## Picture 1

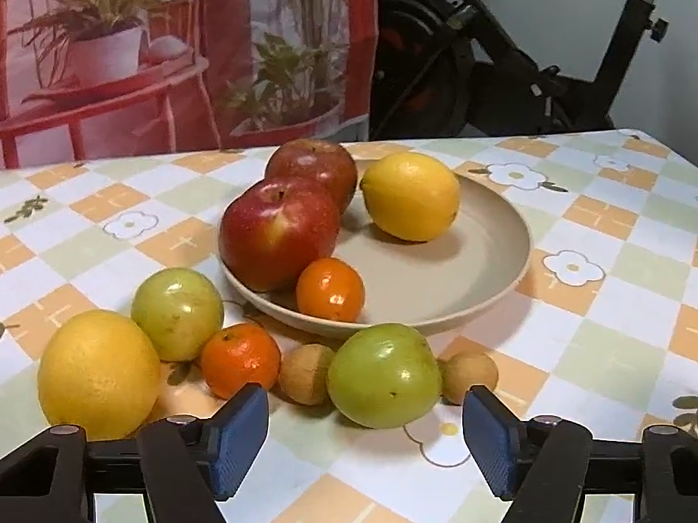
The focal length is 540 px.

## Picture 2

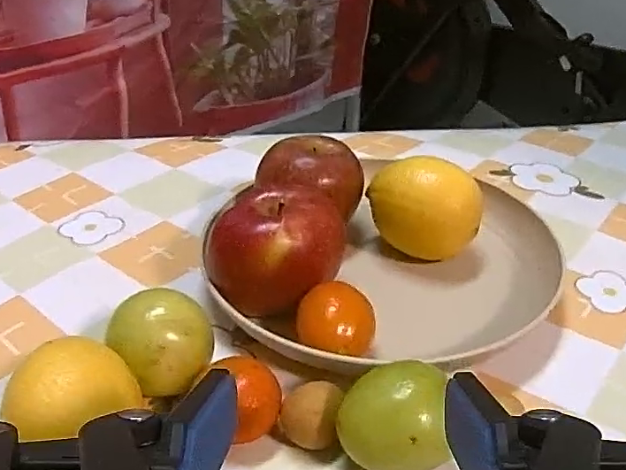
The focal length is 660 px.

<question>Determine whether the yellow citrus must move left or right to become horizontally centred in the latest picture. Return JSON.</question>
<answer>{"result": "left"}</answer>
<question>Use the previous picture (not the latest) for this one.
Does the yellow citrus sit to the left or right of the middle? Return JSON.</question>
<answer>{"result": "left"}</answer>
